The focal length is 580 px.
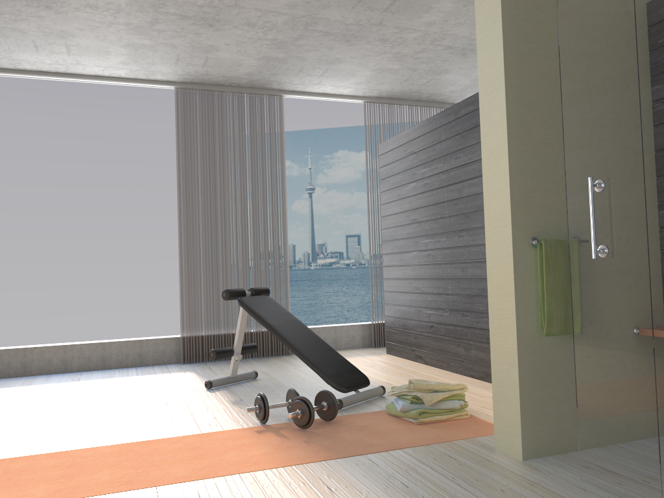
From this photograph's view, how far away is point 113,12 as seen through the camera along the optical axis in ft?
13.6

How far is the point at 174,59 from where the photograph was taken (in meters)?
5.08

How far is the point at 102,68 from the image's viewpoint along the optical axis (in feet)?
17.1

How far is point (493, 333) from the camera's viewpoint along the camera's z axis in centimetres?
269

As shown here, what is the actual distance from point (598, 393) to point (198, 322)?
425 cm

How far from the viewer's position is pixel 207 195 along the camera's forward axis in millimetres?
5775

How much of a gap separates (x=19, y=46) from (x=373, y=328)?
4255mm

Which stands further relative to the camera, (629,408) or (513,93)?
(513,93)

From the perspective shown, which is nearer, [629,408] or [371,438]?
[629,408]

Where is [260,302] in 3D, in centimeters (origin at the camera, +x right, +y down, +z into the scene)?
(-54, 40, 430)

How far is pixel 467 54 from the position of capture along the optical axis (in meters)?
5.19

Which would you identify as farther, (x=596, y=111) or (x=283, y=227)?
(x=283, y=227)

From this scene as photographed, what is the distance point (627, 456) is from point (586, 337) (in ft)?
1.41

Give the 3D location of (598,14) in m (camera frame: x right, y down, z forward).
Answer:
(0.97, -0.85, 2.10)

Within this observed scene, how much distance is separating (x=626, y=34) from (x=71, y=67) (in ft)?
15.4

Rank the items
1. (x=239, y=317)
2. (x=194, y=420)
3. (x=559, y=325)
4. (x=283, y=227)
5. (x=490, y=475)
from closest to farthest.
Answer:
(x=490, y=475) → (x=559, y=325) → (x=194, y=420) → (x=239, y=317) → (x=283, y=227)

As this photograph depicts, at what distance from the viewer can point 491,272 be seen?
2.69 m

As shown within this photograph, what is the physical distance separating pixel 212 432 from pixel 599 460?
1.93m

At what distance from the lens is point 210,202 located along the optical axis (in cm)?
578

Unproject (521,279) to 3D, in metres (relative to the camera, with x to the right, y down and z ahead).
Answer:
(0.84, 0.14, 2.55)

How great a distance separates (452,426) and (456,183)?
6.94 feet

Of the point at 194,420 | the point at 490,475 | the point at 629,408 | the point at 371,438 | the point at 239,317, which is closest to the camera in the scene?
the point at 629,408

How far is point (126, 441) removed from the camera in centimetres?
302
